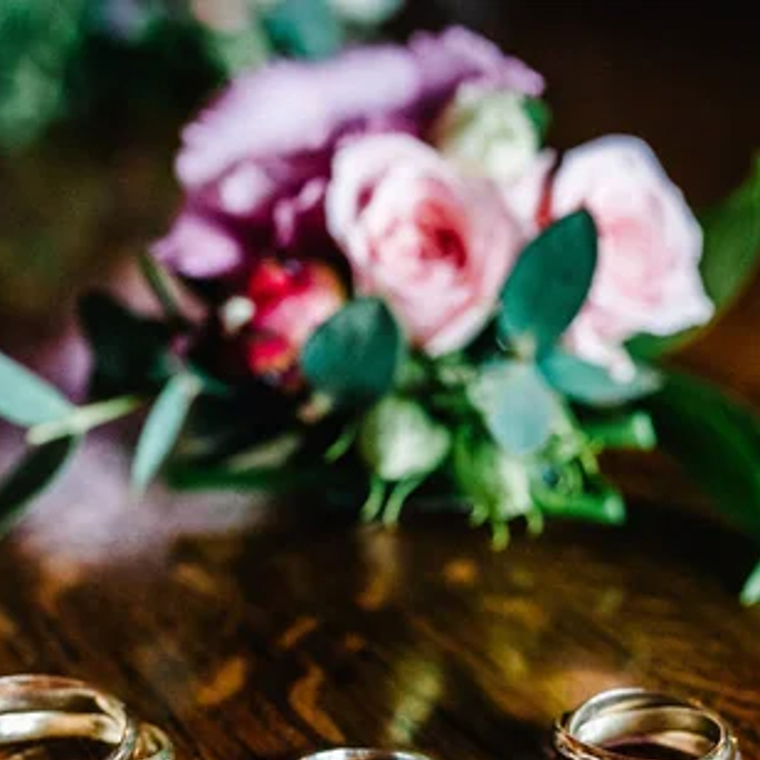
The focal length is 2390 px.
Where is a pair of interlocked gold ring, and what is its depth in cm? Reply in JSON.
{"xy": [20, 724], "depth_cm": 30.6}
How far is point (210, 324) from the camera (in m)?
0.37
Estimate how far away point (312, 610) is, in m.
0.34
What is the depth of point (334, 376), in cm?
34.8
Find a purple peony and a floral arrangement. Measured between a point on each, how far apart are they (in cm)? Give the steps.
Purple peony: pixel (299, 141), depth ≈ 36.1 cm
Floral arrangement: pixel (418, 312), depth ≈ 34.9 cm
Difference across the image ≈ 3.2 cm
Depth difference = 36.1 − 34.9 = 1.2 cm
Total distance = √(difference across the image² + depth difference²) = √(3.2² + 1.2²) = 3.4 cm
